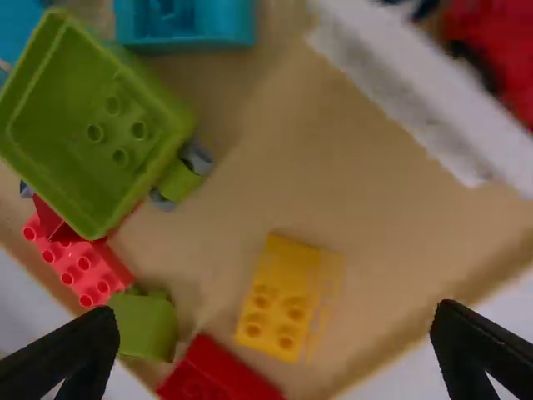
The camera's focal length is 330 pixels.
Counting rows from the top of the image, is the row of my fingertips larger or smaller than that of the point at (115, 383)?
Smaller

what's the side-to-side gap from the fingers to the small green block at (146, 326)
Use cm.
Left by 6.9 cm

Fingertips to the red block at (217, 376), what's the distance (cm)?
10.3 cm

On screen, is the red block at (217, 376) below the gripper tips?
Yes

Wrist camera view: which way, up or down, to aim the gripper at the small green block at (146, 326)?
Down

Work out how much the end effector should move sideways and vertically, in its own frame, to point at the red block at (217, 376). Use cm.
Left by 3.1 cm, then down by 8.8 cm

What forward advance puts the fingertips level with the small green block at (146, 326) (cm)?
5.6 cm

